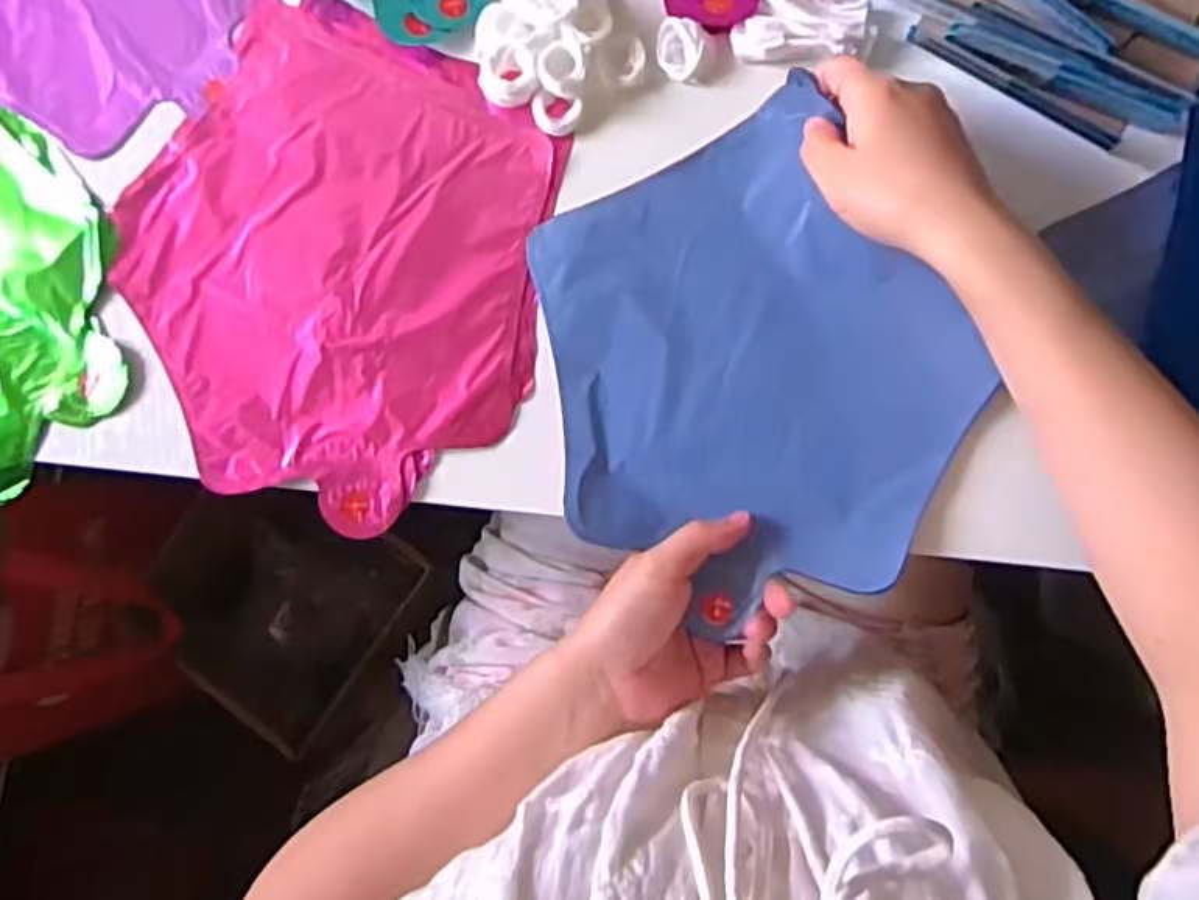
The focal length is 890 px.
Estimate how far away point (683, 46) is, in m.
0.450
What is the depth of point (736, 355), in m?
0.439
